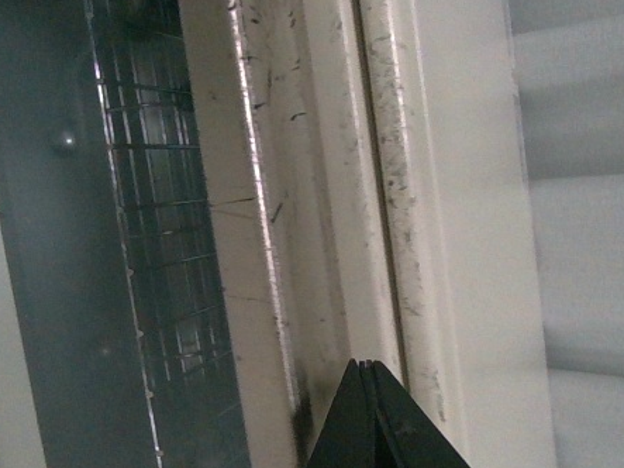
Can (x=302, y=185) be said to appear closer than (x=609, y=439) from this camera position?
Yes

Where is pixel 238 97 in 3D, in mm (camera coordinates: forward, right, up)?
(89, -12, 22)

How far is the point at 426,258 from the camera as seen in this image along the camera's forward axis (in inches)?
4.26

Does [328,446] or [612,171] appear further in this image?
[612,171]

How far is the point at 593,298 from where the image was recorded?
0.280 meters

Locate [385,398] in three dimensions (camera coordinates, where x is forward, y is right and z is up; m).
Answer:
(0.087, 0.011, -0.026)

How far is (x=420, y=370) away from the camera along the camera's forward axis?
109mm

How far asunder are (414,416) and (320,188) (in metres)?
0.043

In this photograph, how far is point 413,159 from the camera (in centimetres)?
10.6

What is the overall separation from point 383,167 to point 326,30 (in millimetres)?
27

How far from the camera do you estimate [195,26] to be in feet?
0.300

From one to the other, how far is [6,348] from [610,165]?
28.1cm

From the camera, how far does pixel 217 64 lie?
0.296ft

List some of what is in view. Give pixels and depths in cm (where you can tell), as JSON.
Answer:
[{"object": "door glass", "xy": [45, 213]}, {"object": "handle", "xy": [248, 183], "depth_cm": 9.0}, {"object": "wire rack", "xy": [150, 183]}]

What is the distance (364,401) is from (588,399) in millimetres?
248

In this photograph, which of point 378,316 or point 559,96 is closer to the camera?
point 378,316

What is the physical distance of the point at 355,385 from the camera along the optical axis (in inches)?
3.57

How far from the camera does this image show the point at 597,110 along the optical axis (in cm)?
27.9
